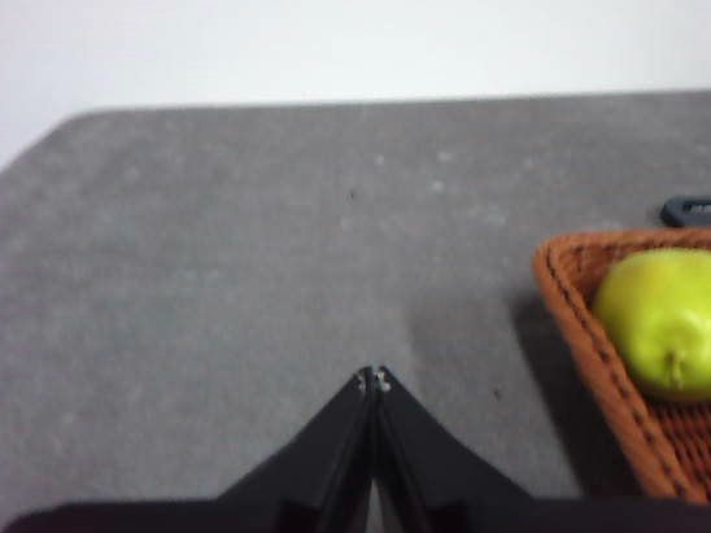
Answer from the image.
camera-to-basket at pixel (x=598, y=345) distance (mm) ... 237
foreground pick, the surface at (x=304, y=65) vs the surface at (x=676, y=440) ... surface at (x=676, y=440)
depth to the surface at (x=44, y=154) (mm) ... 612
straight-line distance the surface at (x=44, y=154) to the basket at pixel (x=598, y=345) (mm) ... 577
the surface at (x=527, y=171) ↔ the surface at (x=676, y=440) distance (mm) ... 331
camera range to the surface at (x=527, y=171) (mm) ... 545
the surface at (x=598, y=154) distance from lens (mm) ... 574
nearest pick (the surface at (x=671, y=157), the surface at (x=226, y=29)) ... surface at (x=671, y=157)
